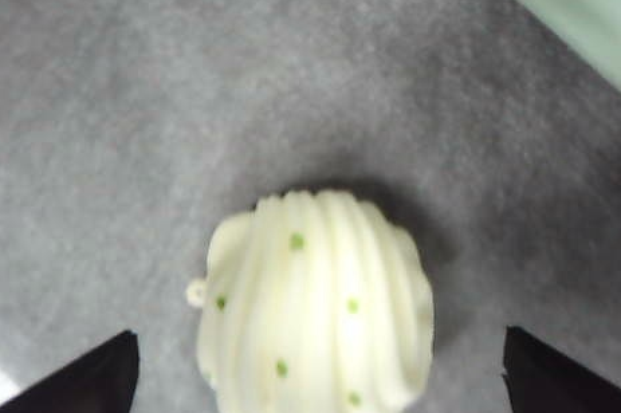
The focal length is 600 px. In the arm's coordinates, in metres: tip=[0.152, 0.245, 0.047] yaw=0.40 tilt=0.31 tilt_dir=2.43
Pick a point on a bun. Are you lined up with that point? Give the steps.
Bun: at (318, 334)
Going straight down, the gripper lands at: (325, 349)
Error right in the image ≈ -0.001 m
Error up in the image ≈ 0.005 m
Image right, in the arm's axes = (cos(yaw), sin(yaw)) = (cos(0.40), sin(0.40)) = (0.921, 0.389)
Image up, in the arm's axes = (-sin(yaw), cos(yaw)) = (-0.389, 0.921)
Move = error right × image right + error up × image up = -0.001 × (0.921, 0.389) + 0.005 × (-0.389, 0.921) = (-0.003, 0.004) m
Goal = tip + move = (0.152, 0.245) + (-0.003, 0.004) = (0.149, 0.249) m
Distance to move = √((-0.003)² + 0.004²) = 0.005 m
Lined up (within 0.02 m)? 0.005 < 0.02, so yes
